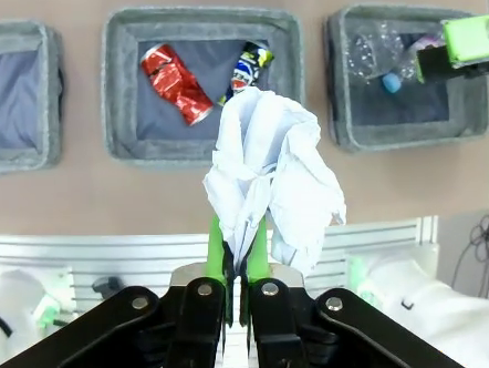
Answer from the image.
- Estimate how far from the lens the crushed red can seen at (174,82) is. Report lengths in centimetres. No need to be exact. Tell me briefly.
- Depth: 58 cm.
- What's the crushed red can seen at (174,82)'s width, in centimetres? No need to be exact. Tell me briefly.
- About 6 cm across.
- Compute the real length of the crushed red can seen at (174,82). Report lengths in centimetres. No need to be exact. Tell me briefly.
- Estimated 13 cm.
